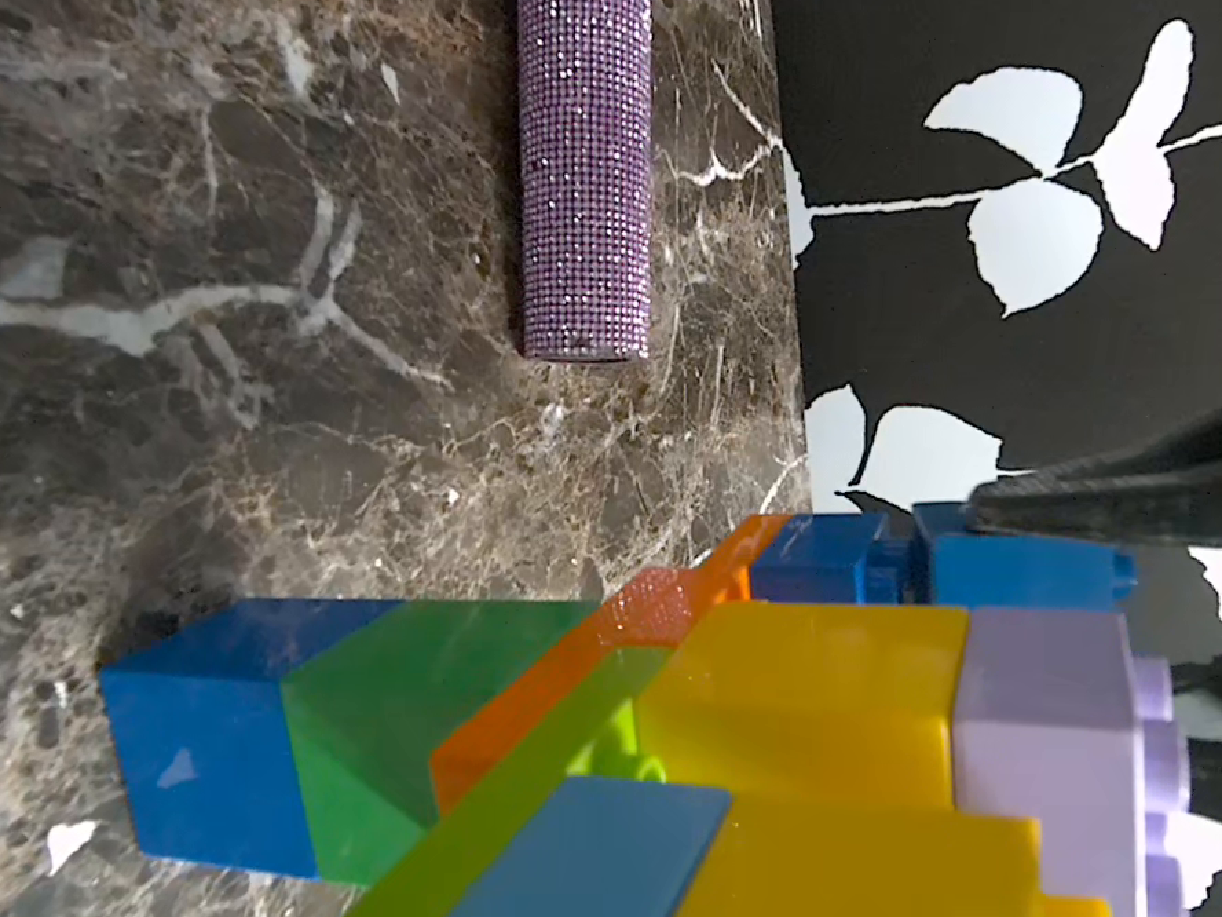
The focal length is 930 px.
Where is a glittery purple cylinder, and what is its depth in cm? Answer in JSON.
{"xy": [564, 41], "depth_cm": 25.8}
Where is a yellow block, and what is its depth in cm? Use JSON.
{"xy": [802, 701], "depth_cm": 10.7}
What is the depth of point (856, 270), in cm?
63.1
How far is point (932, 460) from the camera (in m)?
0.634
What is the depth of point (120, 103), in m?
0.159
